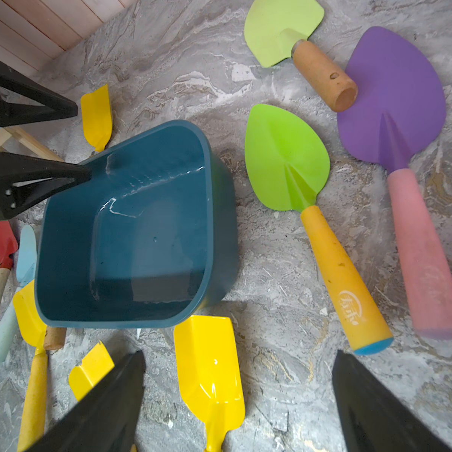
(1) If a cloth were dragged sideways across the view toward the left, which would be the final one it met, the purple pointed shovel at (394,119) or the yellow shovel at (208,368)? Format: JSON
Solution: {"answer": "the yellow shovel"}
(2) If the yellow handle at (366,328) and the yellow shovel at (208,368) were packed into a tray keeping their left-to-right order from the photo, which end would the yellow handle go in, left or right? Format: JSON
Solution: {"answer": "right"}
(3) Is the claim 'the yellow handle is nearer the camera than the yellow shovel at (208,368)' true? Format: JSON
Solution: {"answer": "yes"}
